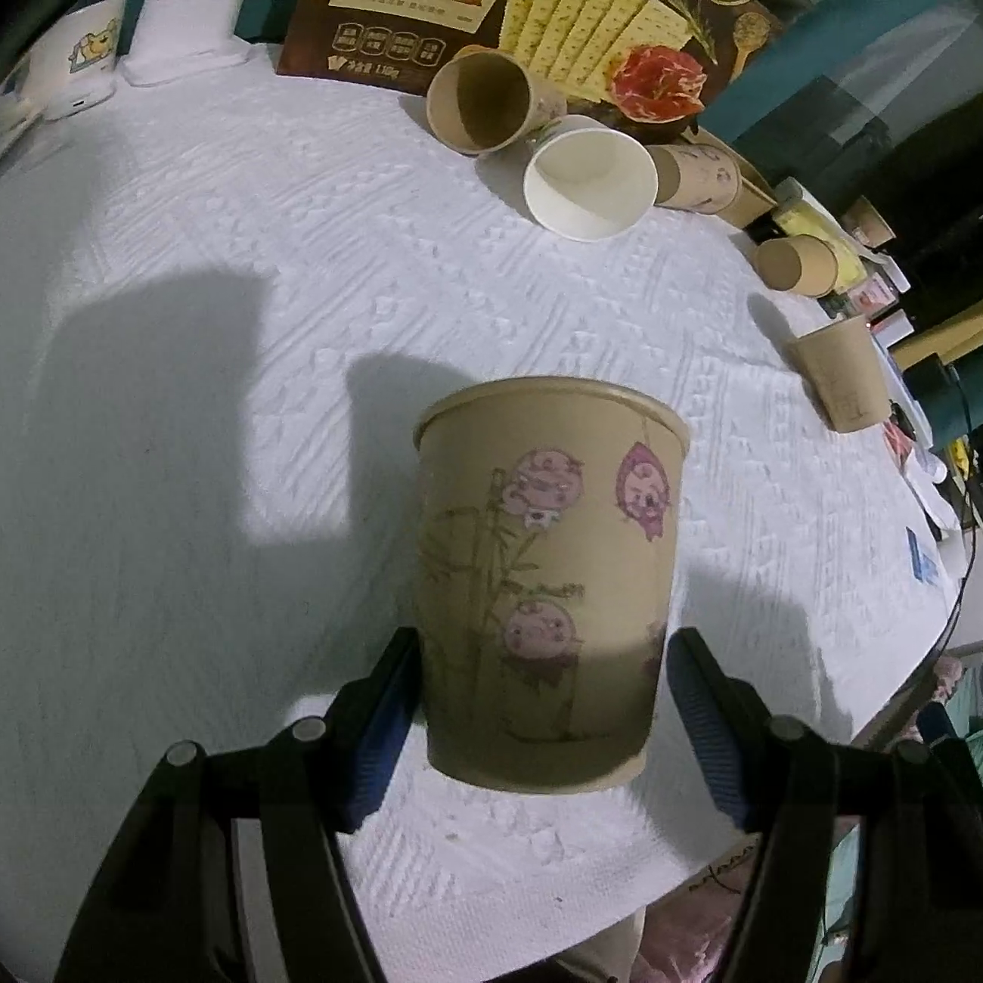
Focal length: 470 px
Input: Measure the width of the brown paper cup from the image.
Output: The brown paper cup has a width of 5.7 centimetres.
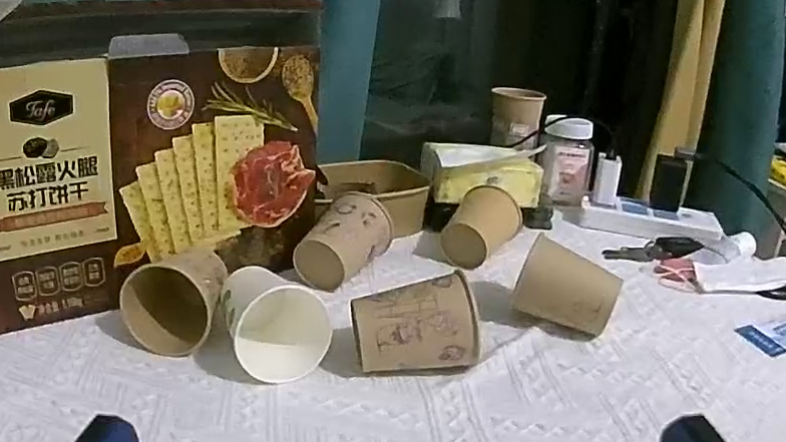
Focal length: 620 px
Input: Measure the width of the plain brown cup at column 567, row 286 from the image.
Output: The plain brown cup at column 567, row 286 has a width of 8.5 centimetres.
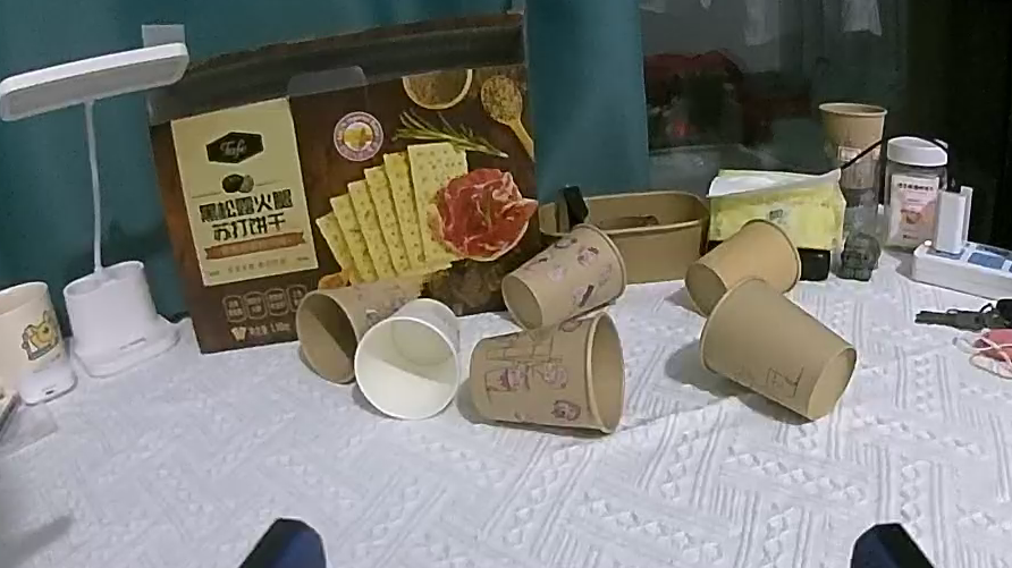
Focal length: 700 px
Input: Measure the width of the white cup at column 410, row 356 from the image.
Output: The white cup at column 410, row 356 has a width of 7.4 centimetres.
